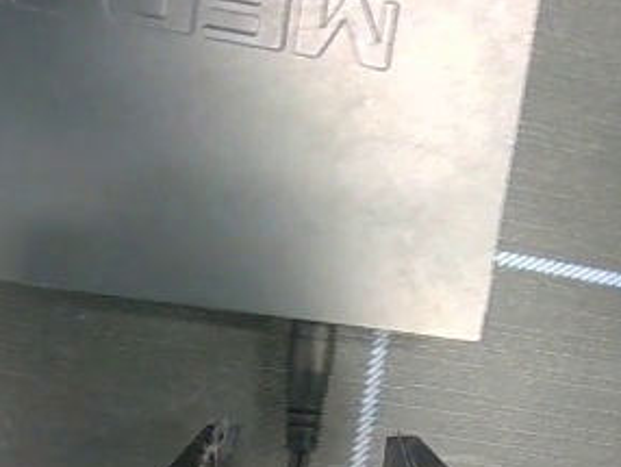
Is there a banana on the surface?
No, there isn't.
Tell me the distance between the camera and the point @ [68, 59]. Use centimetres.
14.1
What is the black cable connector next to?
It is next to the edge of the flat grey object with raised lettering.
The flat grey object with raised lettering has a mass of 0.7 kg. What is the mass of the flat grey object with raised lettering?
0.7 kg
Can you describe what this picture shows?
A flat grey object with raised lettering and a black cable coming from its edge lies on a grey surface with pale striped lines, with dark gripper tips at the bottom of the view.
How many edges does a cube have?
A cube has twelve edges.
